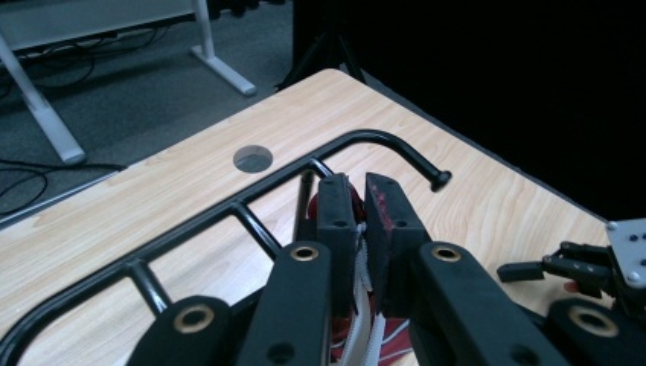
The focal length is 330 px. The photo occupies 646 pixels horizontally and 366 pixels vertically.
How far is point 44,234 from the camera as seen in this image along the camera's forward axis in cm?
32.3

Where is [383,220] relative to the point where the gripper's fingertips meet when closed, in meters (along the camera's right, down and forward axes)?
(0.006, 0.002, -0.030)

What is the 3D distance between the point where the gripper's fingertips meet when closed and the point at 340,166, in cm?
31.6

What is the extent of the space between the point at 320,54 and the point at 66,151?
41.73 inches

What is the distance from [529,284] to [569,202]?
0.157 m

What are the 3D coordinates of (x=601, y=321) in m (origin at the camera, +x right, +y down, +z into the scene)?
(0.047, 0.023, 0.055)

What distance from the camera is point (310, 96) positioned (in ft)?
1.699

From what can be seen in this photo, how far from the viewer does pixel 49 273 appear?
0.982 feet

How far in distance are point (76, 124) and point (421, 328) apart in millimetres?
1633

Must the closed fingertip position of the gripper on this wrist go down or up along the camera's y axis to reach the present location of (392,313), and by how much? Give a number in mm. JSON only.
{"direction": "down", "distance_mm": 25}

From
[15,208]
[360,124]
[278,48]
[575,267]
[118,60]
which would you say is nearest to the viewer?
[575,267]

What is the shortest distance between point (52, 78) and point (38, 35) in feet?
1.174

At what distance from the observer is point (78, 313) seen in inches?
11.05

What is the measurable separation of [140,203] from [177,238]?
269mm

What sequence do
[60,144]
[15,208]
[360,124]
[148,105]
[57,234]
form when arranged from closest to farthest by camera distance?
[57,234] → [360,124] → [15,208] → [60,144] → [148,105]

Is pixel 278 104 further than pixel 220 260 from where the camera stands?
Yes

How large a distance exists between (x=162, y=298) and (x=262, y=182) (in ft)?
0.203

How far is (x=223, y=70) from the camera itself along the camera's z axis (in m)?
1.620

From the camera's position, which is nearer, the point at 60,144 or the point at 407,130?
the point at 407,130

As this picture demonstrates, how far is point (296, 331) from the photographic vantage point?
51mm

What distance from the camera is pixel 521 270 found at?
1.060 feet

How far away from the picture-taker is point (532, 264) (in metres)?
0.320

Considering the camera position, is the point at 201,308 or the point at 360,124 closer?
the point at 201,308

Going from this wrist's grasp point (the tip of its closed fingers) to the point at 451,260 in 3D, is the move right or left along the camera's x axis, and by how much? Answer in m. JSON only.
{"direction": "right", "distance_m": 0.017}

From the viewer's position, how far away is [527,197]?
16.93 inches

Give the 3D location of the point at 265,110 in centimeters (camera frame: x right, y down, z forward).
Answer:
(-8.4, -10.7, 48.4)

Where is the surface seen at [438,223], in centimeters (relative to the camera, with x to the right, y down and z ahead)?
(13.4, 4.7, 38.7)
